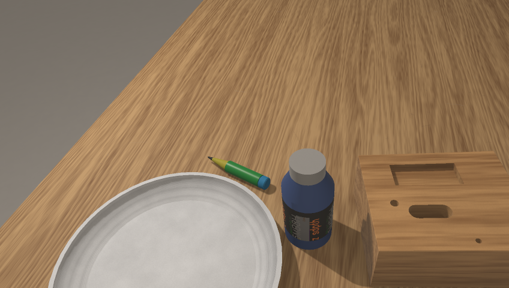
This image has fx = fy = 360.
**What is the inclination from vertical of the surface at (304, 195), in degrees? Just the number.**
28

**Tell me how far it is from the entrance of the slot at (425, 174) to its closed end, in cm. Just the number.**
0.7

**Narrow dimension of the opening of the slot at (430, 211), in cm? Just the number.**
1.3

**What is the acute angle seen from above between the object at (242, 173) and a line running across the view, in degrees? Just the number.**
35

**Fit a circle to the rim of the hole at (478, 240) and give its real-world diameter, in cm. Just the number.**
0.4

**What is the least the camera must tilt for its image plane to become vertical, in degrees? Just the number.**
42

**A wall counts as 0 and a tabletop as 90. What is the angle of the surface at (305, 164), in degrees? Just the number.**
90

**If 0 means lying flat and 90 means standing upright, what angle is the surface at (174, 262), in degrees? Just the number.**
0

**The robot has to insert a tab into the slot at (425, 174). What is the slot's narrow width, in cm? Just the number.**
2.5

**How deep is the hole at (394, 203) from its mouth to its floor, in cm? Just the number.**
0.5

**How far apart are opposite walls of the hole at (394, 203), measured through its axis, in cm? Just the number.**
0.7

